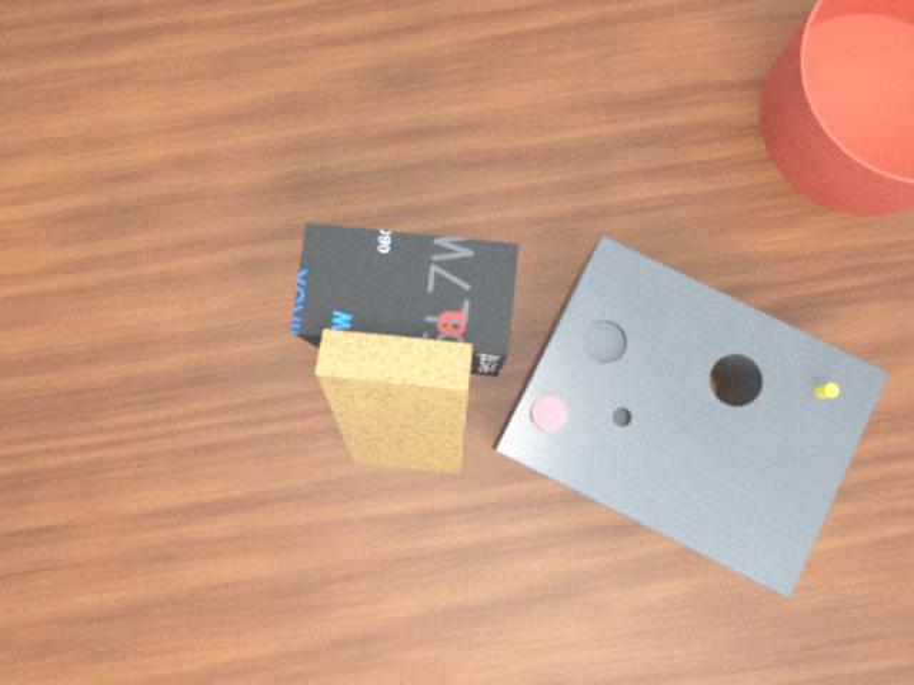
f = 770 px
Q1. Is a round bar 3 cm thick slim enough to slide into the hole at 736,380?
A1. no

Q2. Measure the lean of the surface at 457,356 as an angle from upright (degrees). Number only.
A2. 73

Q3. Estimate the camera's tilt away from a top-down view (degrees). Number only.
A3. 7

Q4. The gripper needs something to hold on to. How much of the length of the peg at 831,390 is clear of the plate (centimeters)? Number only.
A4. 1

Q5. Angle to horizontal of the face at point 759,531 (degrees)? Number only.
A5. 0

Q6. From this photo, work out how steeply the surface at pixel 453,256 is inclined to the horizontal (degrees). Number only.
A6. 0

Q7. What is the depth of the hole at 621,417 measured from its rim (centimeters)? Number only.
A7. 1

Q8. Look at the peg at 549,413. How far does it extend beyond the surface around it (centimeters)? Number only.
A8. 1

